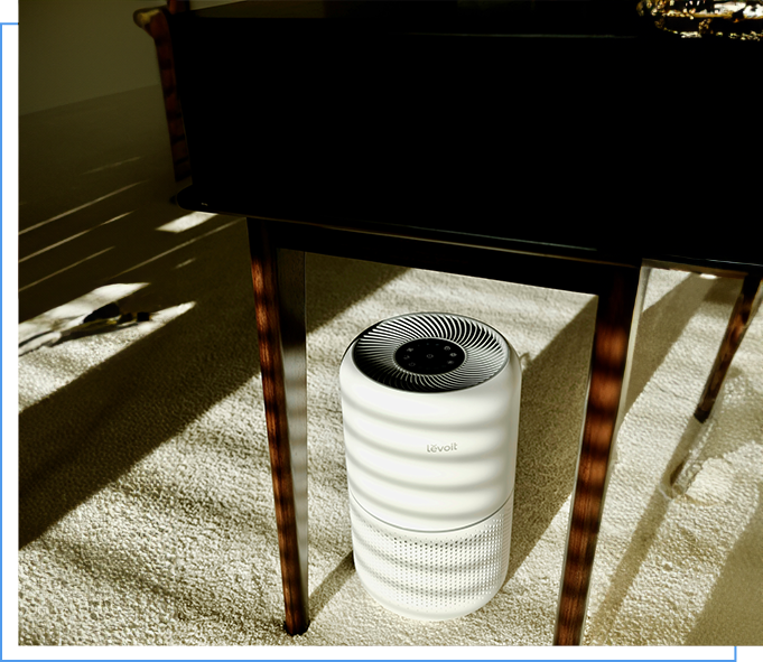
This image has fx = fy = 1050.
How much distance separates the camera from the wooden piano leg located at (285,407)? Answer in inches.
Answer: 49 in, roughly.
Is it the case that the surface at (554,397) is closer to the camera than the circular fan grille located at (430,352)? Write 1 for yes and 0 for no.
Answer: 0
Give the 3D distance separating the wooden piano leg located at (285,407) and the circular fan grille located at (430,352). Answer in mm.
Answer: Just about 191 mm.
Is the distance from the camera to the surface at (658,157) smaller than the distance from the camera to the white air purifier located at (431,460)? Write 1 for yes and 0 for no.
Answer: 1
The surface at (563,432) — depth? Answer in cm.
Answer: Maybe 174 cm.
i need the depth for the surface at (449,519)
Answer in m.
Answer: Approximately 1.28 m.
